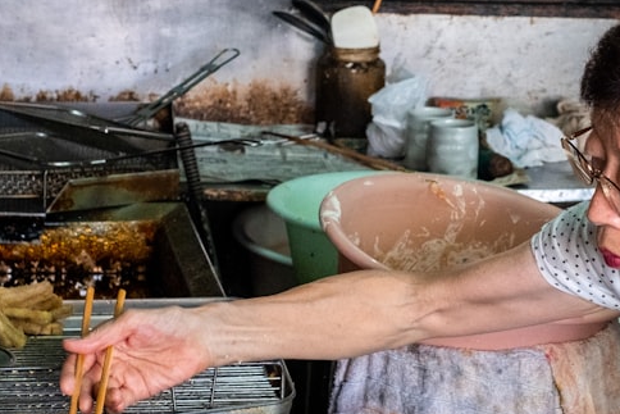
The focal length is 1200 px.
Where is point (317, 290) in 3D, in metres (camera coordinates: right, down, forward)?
(0.02, 0.18, 2.65)

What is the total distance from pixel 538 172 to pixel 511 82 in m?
1.03

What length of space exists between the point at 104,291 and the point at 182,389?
1242 millimetres

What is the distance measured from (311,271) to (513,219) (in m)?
0.61

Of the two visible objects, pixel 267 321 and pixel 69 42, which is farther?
pixel 69 42

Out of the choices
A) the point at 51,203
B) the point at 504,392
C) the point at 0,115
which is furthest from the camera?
the point at 0,115

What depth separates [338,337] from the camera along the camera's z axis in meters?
2.65

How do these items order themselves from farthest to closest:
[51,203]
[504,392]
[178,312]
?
1. [51,203]
2. [504,392]
3. [178,312]

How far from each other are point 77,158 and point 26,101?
3.84 ft

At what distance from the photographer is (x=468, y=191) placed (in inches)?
139

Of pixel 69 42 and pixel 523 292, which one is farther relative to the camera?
pixel 69 42

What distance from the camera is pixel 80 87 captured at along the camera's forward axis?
5254 mm

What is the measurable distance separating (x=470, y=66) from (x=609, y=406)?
2665 millimetres

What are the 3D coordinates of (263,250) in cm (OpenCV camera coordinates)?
(-17, 16, 440)

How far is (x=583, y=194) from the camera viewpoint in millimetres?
4426

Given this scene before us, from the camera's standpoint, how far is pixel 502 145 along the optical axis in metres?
4.79

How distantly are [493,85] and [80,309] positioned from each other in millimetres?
3037

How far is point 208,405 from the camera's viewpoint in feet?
8.21

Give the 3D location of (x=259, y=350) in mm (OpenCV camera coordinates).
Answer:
(-107, 303, 2538)

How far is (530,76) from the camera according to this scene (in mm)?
5595

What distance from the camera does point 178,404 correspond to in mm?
2525

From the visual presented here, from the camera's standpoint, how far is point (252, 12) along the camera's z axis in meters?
5.32

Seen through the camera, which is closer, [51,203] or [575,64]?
[51,203]
